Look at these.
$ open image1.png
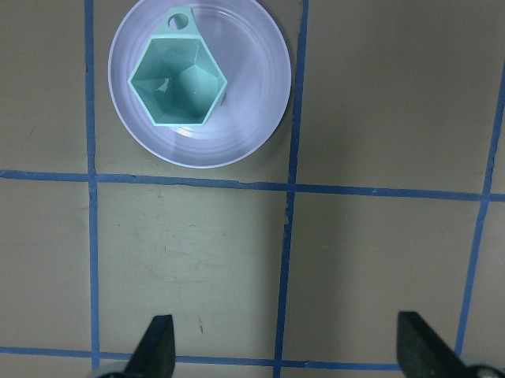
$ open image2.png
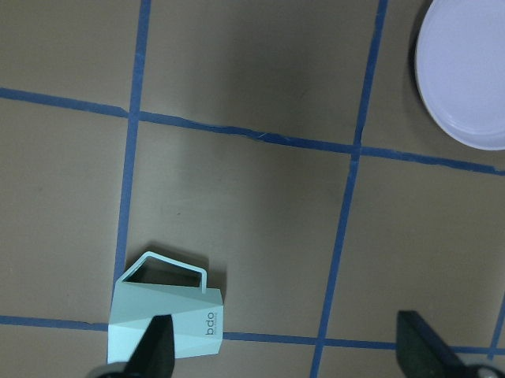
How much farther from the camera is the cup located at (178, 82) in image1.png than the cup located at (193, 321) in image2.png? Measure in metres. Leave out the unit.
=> 0.068
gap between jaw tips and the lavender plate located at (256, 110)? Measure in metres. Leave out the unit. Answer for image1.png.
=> 0.309
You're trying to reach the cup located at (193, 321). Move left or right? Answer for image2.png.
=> left
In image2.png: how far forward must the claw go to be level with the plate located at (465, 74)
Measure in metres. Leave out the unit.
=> 0.269
